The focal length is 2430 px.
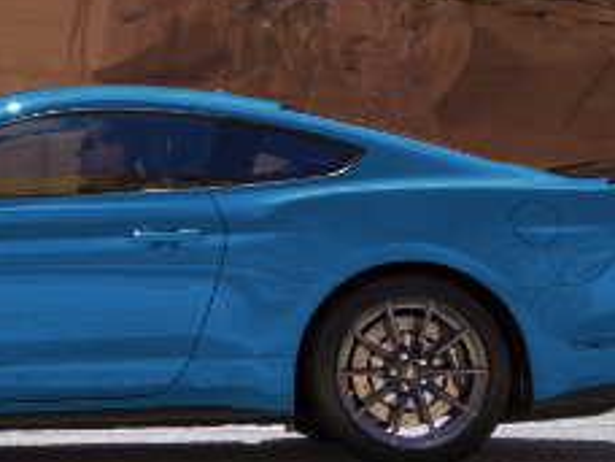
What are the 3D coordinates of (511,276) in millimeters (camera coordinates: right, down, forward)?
(624, 142, 7775)

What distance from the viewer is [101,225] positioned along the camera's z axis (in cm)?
745

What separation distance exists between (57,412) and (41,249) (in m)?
0.49

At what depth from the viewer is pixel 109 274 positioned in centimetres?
741

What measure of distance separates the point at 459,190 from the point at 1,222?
4.91 ft

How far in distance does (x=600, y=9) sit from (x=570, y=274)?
12498 mm

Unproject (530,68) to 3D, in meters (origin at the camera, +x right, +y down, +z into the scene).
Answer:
(1.76, -1.30, 20.03)

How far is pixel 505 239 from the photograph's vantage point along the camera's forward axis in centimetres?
782

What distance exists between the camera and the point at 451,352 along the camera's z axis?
7745mm

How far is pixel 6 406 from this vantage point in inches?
288

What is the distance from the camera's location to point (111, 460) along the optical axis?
26.0 ft

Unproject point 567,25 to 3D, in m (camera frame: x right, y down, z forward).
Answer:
(2.06, -1.65, 20.09)

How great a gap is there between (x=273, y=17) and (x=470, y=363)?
1139 centimetres

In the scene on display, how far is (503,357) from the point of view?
7719 millimetres

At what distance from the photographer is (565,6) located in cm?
2008

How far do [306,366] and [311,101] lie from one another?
11.4 meters

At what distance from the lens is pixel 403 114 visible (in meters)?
19.4
